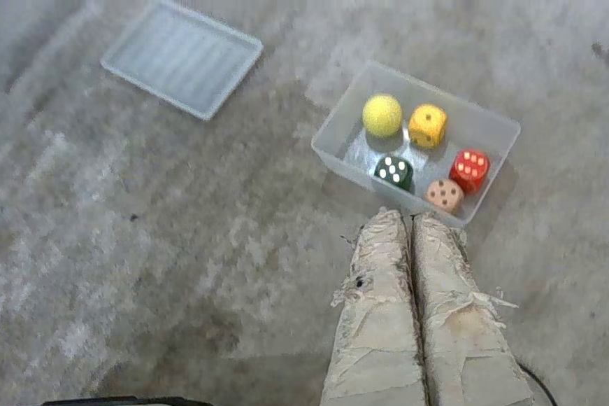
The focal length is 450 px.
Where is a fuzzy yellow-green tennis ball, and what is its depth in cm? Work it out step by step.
Pixel: (384, 114)
Edges: (382, 94), (382, 136)
Apparent size = 136 - 94 = 42 px
True size ≈ 6.5 cm
Distance = focal length * true size / apparent size = 450 * 6.5 / 42 = 69.6 cm
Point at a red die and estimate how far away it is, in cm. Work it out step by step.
Pixel: (470, 162)
Edges: (462, 187), (477, 150)
Apparent size = sqrt((477 - 462)^2 + (187 - 150)^2) = 40 px
True size ≈ 5.9 cm
Distance = focal length * true size / apparent size = 450 * 5.9 / 40 = 66.4 cm
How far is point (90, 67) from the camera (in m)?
0.864
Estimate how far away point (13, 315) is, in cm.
72.6
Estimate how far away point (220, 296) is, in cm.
70.1
